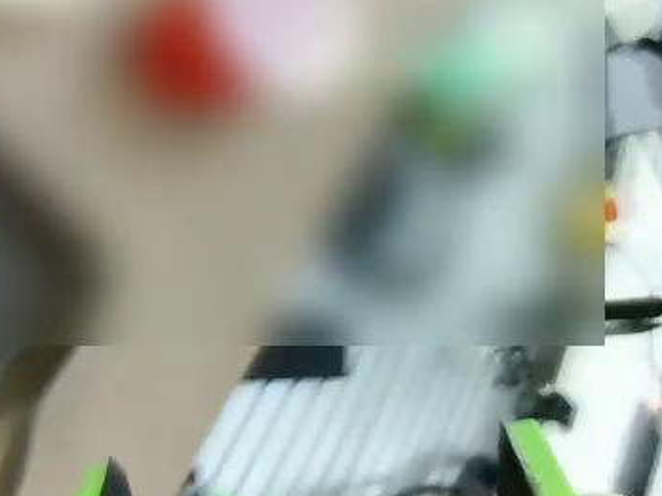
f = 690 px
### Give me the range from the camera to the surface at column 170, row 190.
Close to 0.40 m.

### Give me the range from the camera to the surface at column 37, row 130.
Close to 0.34 m.

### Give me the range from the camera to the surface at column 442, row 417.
Close to 0.81 m.

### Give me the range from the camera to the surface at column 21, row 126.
Close to 0.34 m.

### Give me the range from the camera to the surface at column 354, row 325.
Close to 0.71 m.

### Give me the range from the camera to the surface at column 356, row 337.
Close to 0.71 m.

